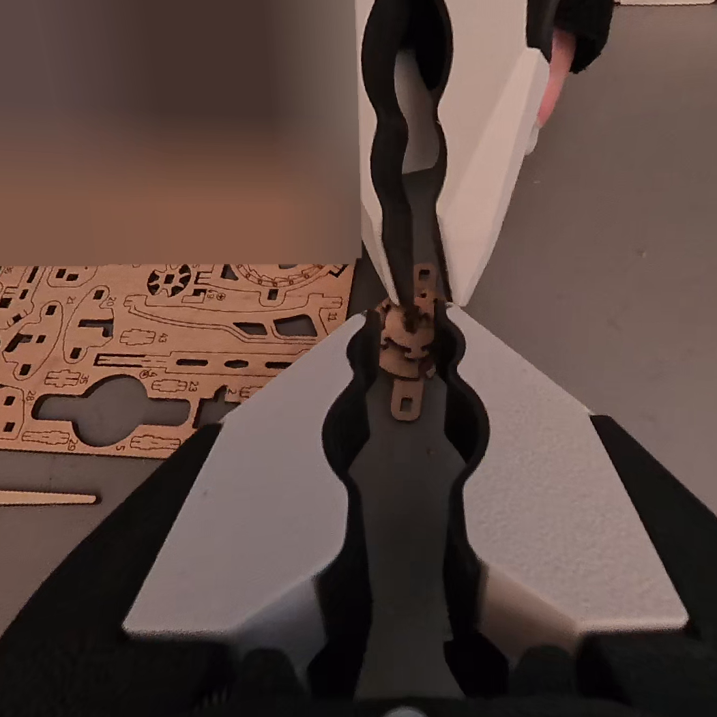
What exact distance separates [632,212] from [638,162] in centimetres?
2.4

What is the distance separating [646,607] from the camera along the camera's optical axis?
6.2 cm

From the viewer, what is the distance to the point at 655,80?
207 millimetres

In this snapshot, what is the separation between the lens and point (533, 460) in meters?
0.08

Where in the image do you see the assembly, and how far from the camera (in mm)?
[400, 344], 160 mm

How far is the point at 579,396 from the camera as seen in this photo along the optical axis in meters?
0.16

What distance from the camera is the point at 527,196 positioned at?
0.641 feet

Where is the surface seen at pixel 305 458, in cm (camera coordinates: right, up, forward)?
(-0.7, -1.6, 8.9)

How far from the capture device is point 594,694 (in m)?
0.06

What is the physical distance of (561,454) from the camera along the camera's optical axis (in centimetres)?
8.5

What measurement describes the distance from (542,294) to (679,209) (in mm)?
59

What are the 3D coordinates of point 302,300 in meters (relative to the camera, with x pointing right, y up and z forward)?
(-0.017, 0.020, 0.192)

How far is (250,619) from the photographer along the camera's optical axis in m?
0.07
